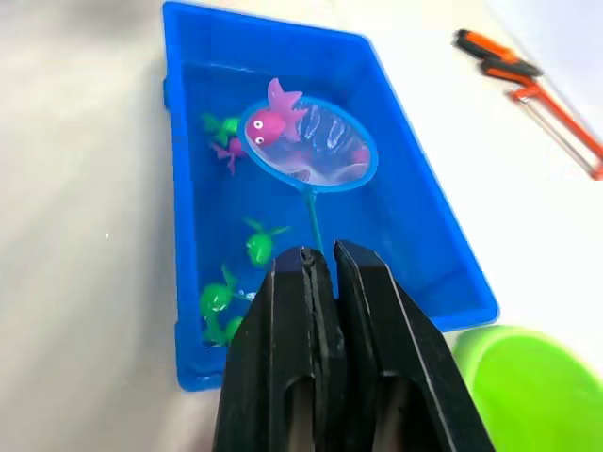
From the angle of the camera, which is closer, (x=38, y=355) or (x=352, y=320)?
(x=352, y=320)

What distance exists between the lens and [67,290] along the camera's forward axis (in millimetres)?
217

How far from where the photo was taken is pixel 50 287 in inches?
8.47

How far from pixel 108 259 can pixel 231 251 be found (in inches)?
3.05

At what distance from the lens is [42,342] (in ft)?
0.656

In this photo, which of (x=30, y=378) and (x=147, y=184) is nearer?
(x=30, y=378)

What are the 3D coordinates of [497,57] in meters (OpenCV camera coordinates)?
(0.289, -0.244, 0.540)

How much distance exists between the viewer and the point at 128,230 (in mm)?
246

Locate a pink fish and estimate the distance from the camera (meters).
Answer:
[266,123], 0.208 meters

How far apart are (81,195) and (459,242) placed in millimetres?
255

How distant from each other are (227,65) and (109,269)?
19.8 cm

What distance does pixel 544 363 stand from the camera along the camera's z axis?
0.724ft

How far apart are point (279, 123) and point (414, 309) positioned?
0.162 metres

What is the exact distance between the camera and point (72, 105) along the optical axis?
286mm

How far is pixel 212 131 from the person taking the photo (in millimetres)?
287

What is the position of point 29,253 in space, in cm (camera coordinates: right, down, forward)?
(-16.6, 1.9, 22.2)

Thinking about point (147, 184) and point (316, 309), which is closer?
point (316, 309)

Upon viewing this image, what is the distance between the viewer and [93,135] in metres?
0.277
